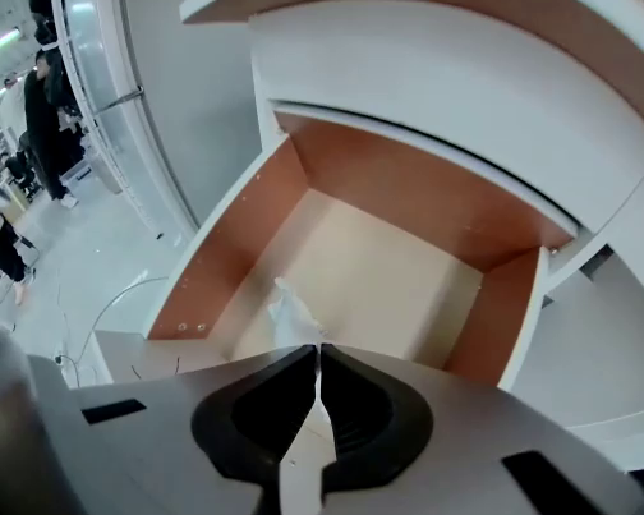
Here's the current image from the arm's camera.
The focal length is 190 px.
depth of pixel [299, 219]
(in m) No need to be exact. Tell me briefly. It's roughly 0.26 m from the lens.
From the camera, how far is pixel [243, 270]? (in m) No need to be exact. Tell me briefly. 0.24 m.
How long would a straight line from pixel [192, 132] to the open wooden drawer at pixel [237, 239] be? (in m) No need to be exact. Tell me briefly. About 0.41 m apart.
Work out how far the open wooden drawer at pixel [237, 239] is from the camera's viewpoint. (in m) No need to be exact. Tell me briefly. The open wooden drawer at pixel [237, 239] sits about 0.21 m away.
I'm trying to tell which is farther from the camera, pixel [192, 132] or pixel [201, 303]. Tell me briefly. That would be pixel [192, 132].
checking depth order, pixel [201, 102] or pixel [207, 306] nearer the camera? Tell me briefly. Pixel [207, 306] is nearer.
